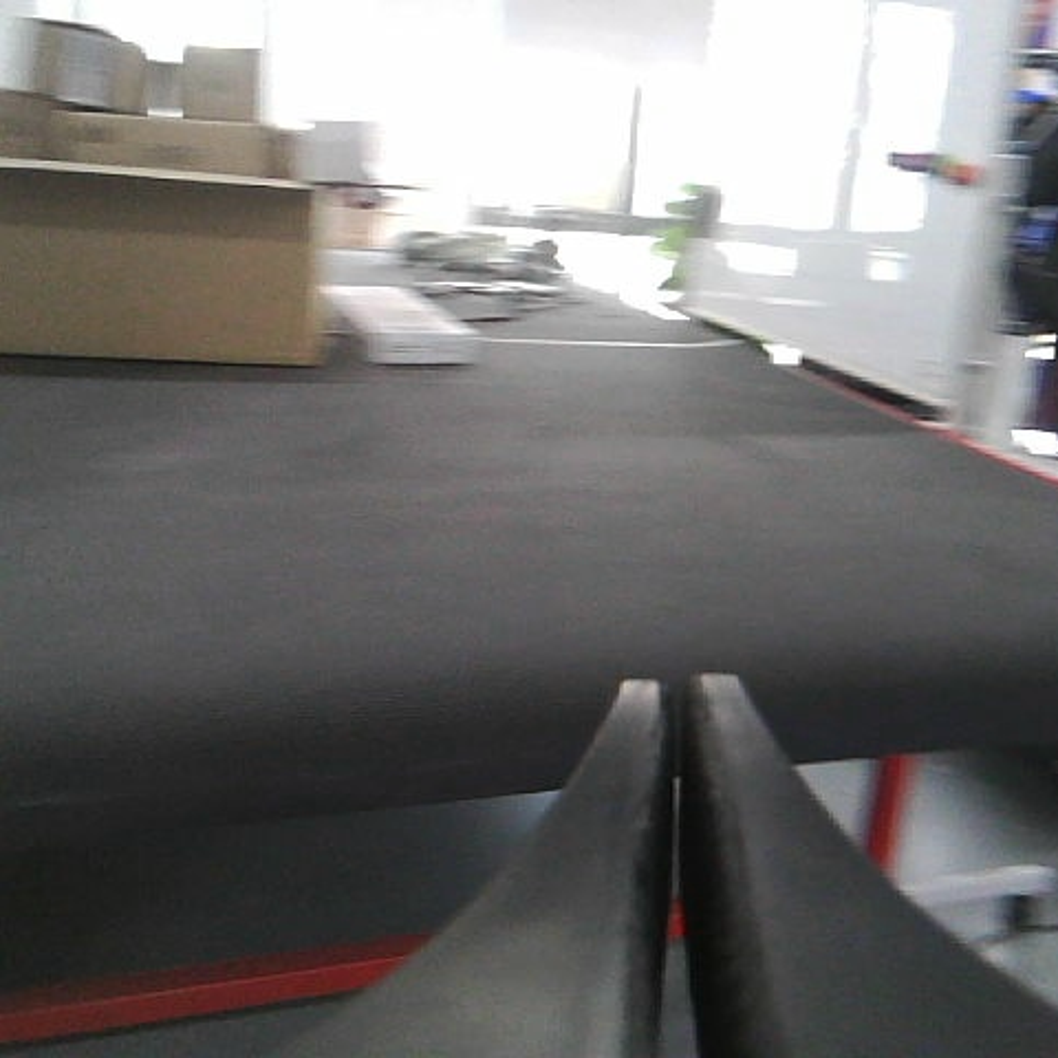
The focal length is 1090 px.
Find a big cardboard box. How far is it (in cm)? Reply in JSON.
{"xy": [122, 263], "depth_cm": 139.5}
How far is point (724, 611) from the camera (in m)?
0.746
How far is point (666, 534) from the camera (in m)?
0.890
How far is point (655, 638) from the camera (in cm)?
69.8
